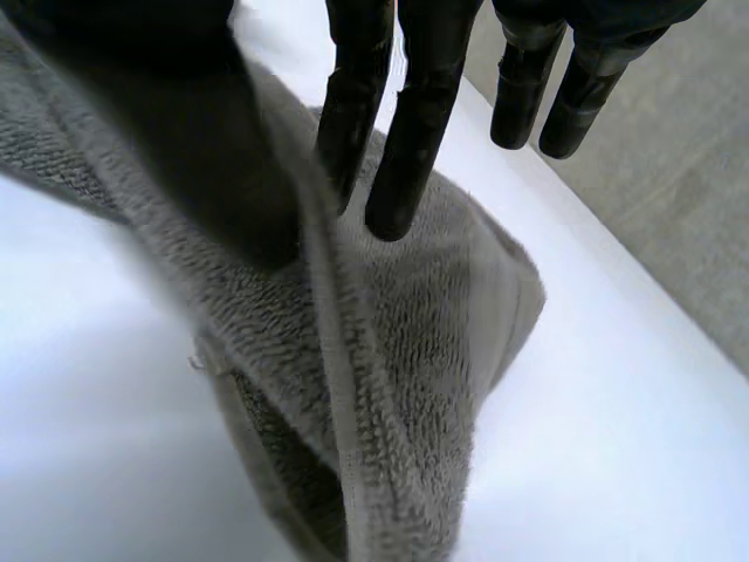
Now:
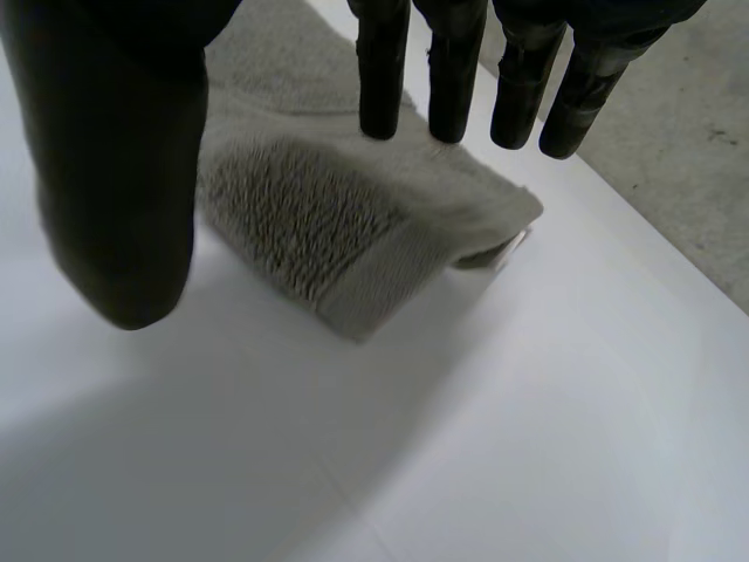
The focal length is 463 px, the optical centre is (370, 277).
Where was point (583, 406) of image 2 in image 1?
out of view
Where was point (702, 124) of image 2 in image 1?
out of view
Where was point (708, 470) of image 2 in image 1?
out of view
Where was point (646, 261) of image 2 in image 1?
out of view
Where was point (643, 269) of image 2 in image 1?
out of view
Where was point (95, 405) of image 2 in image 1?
out of view
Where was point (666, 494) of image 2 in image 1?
out of view
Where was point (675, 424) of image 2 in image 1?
out of view
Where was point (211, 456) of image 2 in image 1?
out of view
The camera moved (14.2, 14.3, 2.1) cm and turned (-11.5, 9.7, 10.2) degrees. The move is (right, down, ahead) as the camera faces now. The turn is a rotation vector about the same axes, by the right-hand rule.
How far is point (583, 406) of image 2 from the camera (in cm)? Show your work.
Same point in image 1: out of view, so can't triangulate
Depth by eye: about 32.5 cm
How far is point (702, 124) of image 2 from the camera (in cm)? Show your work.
Same point in image 1: out of view, so can't triangulate
Depth by eye: about 48.6 cm
